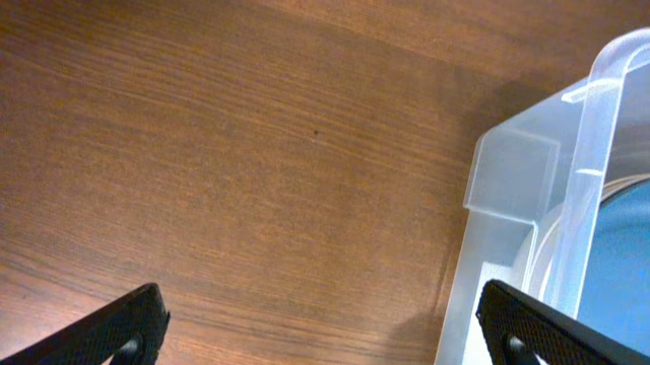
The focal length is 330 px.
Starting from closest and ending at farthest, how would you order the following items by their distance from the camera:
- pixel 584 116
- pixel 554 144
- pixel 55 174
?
1. pixel 584 116
2. pixel 55 174
3. pixel 554 144

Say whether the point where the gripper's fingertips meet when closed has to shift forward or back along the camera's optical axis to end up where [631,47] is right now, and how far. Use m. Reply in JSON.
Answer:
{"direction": "forward", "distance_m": 0.053}

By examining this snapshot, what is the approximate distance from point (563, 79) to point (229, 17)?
300 millimetres

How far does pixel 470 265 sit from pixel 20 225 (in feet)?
1.196

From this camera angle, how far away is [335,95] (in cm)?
27.9

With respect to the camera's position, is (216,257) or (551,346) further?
(216,257)

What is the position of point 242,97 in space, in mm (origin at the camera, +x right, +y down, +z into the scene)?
(-69, -71, 273)

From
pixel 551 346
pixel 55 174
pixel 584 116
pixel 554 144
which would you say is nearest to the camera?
pixel 551 346

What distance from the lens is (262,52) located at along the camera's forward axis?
0.276 meters

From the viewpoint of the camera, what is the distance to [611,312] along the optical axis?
262 mm

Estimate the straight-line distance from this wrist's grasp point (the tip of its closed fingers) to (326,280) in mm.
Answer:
182

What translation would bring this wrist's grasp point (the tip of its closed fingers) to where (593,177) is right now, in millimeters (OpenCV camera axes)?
(119, -36, 49)

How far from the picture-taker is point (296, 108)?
0.276 m

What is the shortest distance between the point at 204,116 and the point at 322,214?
0.126 metres

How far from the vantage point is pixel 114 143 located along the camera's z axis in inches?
10.38

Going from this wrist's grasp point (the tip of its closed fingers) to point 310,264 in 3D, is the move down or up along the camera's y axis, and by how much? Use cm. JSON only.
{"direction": "down", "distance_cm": 3.3}

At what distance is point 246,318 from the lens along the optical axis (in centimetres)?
26.5

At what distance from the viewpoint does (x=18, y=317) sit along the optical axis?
0.828 feet

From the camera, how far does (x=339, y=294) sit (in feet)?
0.891

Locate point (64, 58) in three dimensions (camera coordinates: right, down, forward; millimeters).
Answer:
(-211, -101, 264)

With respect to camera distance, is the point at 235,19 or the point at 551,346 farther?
the point at 235,19

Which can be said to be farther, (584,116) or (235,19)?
(235,19)

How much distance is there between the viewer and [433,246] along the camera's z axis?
279mm

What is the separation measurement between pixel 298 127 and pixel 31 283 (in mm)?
242

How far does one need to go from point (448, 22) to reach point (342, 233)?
0.680 feet

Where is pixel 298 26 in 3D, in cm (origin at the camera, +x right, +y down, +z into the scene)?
(-2.4, -13.3, 27.9)

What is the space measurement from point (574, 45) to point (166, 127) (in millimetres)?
367
